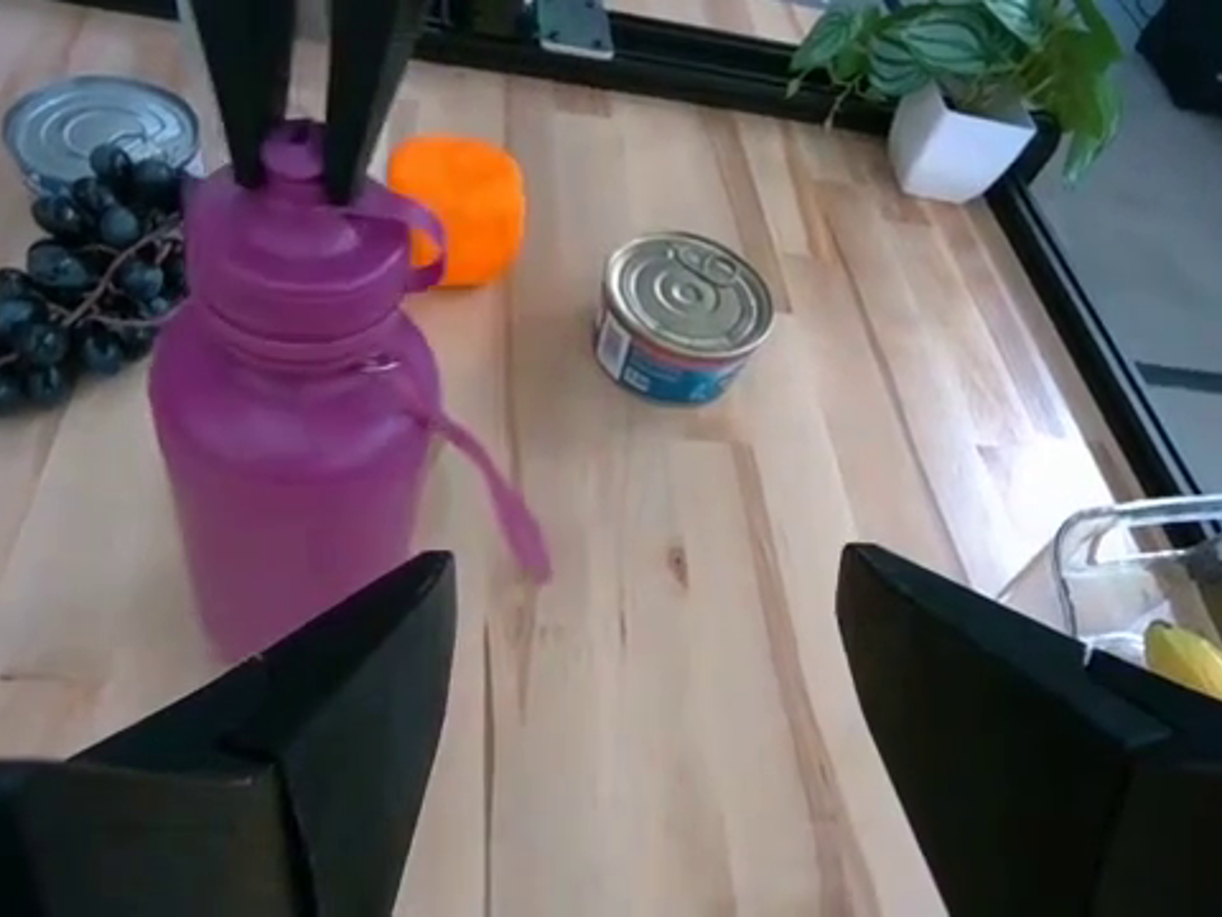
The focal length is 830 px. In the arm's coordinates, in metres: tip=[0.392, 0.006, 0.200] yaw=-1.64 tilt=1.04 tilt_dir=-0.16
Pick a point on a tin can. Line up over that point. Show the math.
Tin can: pixel (683, 322)
Going straight down, the gripper lands at: (515, 897)
Offset right in the picture: about 0.061 m
Offset up in the picture: about 0.238 m
Picture right, in the arm's axes = (cos(yaw), sin(yaw)) = (cos(-1.64), sin(-1.64)) = (-0.069, -0.998)
Picture up, in the arm's axes = (-sin(yaw), cos(yaw)) = (0.998, -0.069)
Move = offset right * picture right + offset up * picture up = 0.061 * (-0.069, -0.998) + 0.238 * (0.998, -0.069) = (0.233, -0.077) m
Goal = tip + move = (0.392, 0.006) + (0.233, -0.077) = (0.625, -0.071) m
Distance to move = sqrt(0.233^2 + (-0.077)^2) = 0.245 m
Already lined up (within 0.02 m)? 0.245 >= 0.02, so no
